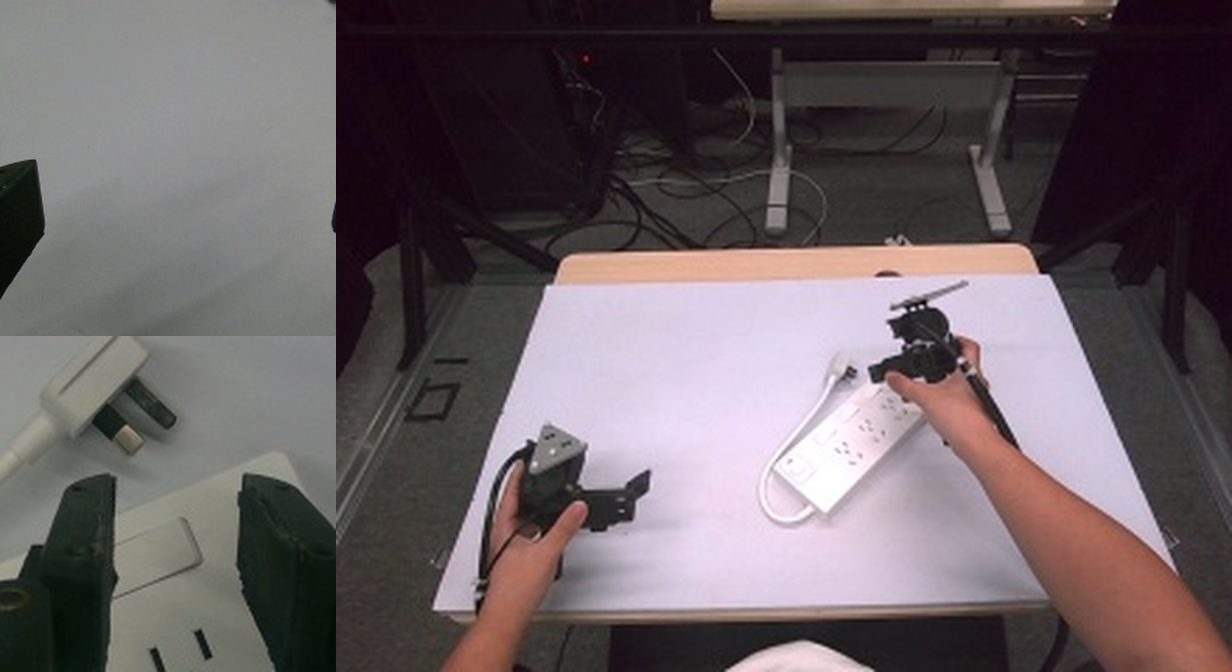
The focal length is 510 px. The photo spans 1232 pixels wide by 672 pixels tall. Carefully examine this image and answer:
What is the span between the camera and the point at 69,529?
0.281 feet

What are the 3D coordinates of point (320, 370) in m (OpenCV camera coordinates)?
(0.051, -0.045, 0.172)

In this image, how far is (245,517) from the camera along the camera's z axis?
10.9cm

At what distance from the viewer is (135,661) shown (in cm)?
13.2

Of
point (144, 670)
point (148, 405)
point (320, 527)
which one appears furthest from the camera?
point (148, 405)

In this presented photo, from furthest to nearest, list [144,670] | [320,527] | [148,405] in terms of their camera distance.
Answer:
[148,405] > [144,670] > [320,527]

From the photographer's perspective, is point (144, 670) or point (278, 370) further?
point (278, 370)

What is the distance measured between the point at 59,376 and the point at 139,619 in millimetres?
71

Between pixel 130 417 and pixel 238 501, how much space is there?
57 mm

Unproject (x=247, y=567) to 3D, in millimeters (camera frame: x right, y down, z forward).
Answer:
(17, 13, 111)

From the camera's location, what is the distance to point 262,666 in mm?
129

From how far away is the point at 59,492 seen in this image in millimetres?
172

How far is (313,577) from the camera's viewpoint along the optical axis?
3.02 inches

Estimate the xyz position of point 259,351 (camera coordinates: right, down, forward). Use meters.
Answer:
(0.031, -0.053, 0.177)

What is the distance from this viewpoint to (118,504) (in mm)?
169

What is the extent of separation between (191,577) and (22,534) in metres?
0.065

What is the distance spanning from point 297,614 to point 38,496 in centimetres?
11.4

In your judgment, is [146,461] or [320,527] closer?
[320,527]

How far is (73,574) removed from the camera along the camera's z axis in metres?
0.075

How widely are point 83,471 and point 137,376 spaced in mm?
39

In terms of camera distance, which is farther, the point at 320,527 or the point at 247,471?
the point at 247,471

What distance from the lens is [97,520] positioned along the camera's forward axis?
8.9 cm
